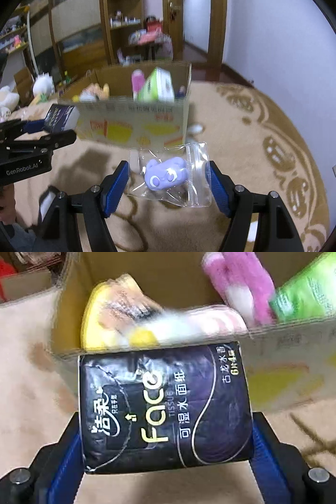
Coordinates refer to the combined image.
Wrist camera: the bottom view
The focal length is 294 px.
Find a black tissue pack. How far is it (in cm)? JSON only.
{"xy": [166, 410], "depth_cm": 9.7}
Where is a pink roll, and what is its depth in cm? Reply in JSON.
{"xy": [242, 275], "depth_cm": 22.7}
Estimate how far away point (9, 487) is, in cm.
6.5
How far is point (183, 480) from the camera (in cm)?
19.6
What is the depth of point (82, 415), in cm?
9.6
